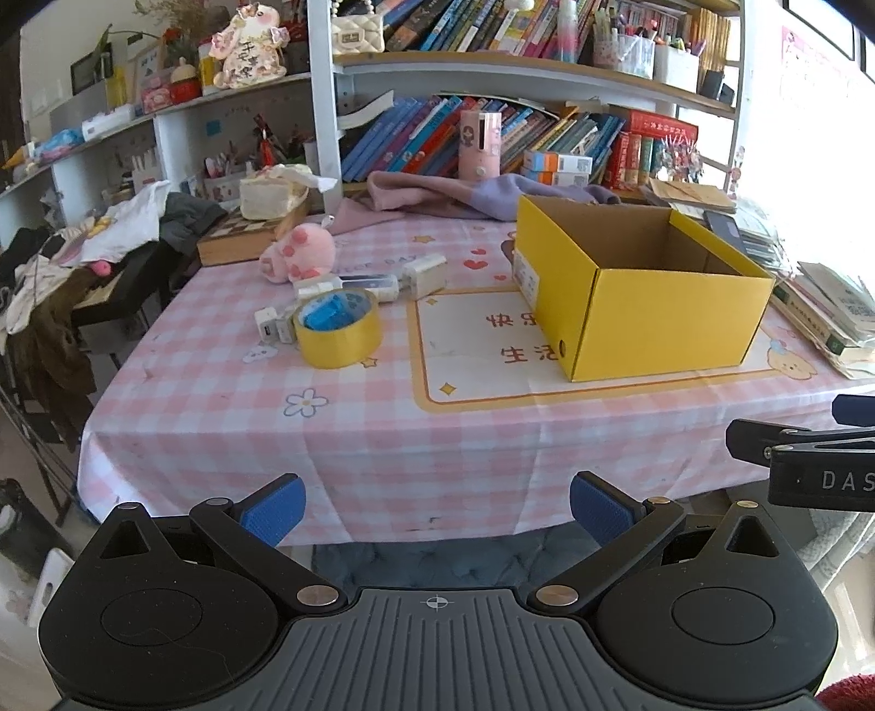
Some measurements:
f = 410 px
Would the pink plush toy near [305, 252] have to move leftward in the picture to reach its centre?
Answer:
No.
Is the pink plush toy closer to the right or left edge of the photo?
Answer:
Left.
